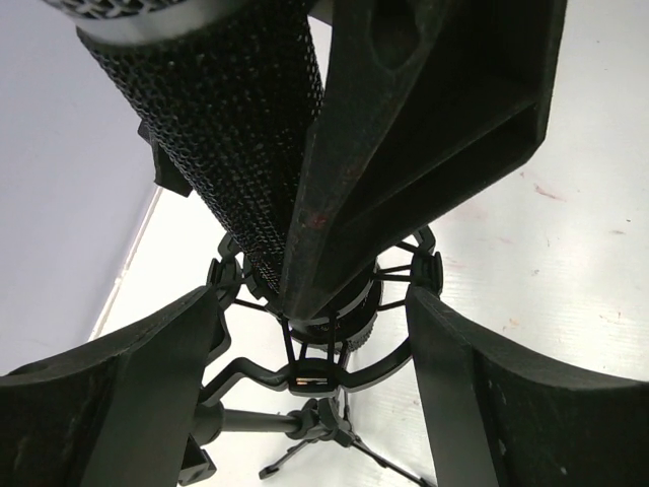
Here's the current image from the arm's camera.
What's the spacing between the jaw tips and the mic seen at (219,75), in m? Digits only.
0.089
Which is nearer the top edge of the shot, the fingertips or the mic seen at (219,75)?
the mic seen at (219,75)
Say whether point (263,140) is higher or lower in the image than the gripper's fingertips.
higher
